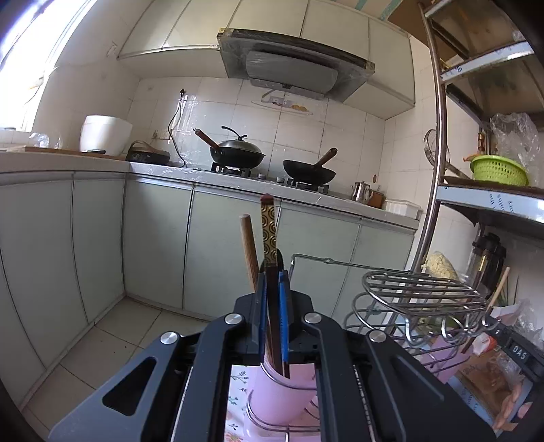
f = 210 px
Determine whether the point at x=392, y=154 is positioned at a distance of less than 280 centimeters from the camera. Answer yes or no.
Yes
Which of these two is further from the camera: the point at x=192, y=275, the point at x=236, y=373? Reply in plain English.
The point at x=192, y=275 is further away.
In terms of distance from the camera, by what margin does the point at x=363, y=193 exceed the point at x=321, y=265? [centimeters] Reply in plain English.
Approximately 25.9 centimeters.
How far off is the point at x=150, y=309 from the point at x=363, y=193? [centimeters] Reply in plain English.
The distance is about 144.9 centimeters.
The point at x=150, y=309 vs the point at x=251, y=347: is the first one farther from the camera? Answer yes or no.
Yes
Next, the distance between the point at x=251, y=347 and the point at x=192, y=275. [centimeters] Reply in plain English.
97.0 centimeters
